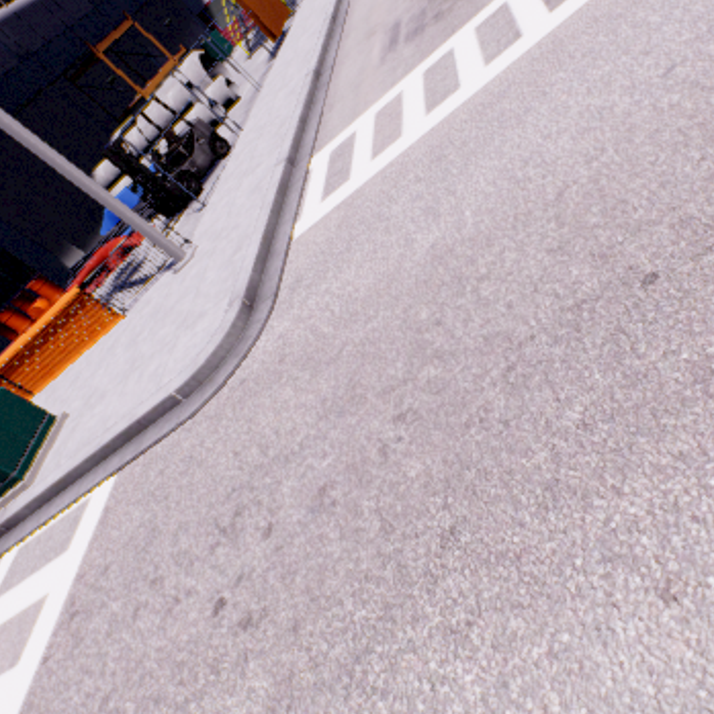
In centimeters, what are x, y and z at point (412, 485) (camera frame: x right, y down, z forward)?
(42, 91, 462)

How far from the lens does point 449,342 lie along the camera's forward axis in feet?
17.5

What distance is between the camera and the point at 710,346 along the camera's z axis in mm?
3404

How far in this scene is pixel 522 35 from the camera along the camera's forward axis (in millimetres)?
8287

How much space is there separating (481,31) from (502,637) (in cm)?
898

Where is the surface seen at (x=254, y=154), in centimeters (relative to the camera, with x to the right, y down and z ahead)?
(-214, -446, 1474)

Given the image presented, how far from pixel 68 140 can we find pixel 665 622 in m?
28.1

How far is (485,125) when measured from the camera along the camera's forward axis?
741 cm

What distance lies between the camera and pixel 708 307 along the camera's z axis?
140 inches

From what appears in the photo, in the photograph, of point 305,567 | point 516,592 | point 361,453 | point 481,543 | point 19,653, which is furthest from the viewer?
point 19,653

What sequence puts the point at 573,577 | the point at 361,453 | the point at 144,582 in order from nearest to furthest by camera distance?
the point at 573,577
the point at 361,453
the point at 144,582

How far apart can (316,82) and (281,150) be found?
370 centimetres

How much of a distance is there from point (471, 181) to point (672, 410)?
411 centimetres

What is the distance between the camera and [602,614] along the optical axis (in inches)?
119

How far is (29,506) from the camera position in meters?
10.6

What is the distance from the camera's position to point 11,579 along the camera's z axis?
9761 millimetres

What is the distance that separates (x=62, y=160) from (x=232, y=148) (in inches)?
281

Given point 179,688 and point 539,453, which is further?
point 179,688

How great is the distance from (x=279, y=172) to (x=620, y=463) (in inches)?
384

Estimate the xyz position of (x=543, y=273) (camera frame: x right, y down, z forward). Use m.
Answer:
(1.47, -0.66, 4.95)

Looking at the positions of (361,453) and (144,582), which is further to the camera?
(144,582)

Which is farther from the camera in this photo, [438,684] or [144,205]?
[144,205]

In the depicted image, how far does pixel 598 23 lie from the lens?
6.87 m
